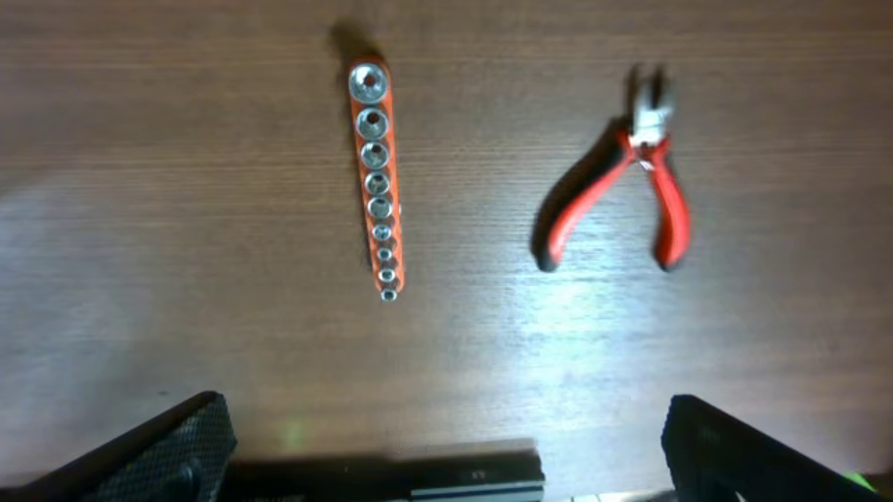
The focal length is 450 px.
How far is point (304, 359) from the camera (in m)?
0.287
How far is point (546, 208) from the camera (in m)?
0.243
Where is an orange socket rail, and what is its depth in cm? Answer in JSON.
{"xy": [370, 92], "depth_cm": 18.7}
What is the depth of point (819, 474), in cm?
6.1
